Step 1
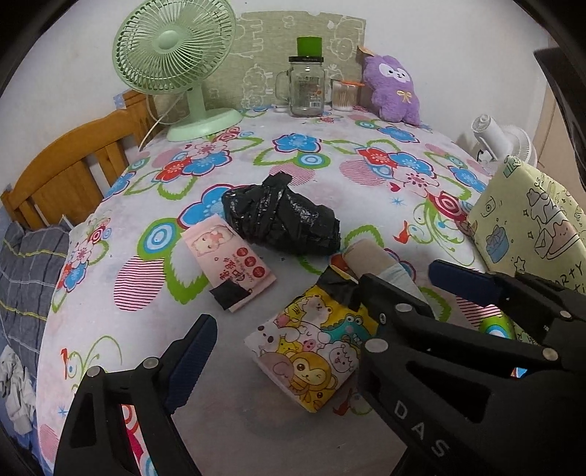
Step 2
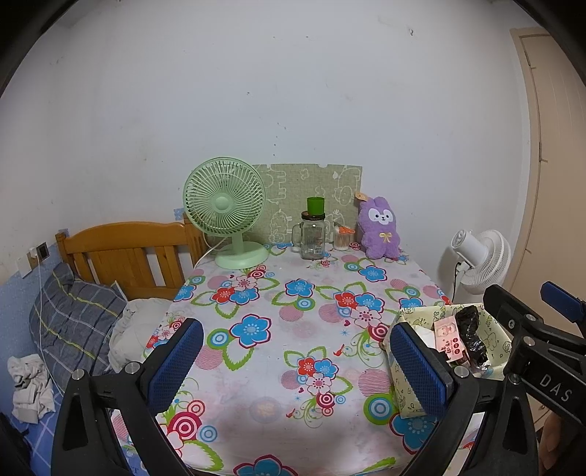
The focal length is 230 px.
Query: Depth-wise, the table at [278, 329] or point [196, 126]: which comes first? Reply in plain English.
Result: The table at [278, 329] sits closer.
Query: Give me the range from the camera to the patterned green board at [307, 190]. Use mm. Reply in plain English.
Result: Around 749 mm.
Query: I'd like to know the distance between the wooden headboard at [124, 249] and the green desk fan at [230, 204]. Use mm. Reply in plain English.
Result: Roughly 619 mm.
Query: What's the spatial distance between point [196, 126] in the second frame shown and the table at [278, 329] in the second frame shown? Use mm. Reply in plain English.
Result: 687 mm
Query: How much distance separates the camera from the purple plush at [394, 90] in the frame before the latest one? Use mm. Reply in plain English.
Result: It's about 383 mm away.
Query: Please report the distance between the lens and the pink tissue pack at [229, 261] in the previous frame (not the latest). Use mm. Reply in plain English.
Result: Roughly 158 mm from the viewpoint.
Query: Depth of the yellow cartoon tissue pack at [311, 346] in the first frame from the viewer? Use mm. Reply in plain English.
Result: Looks like 105 mm.
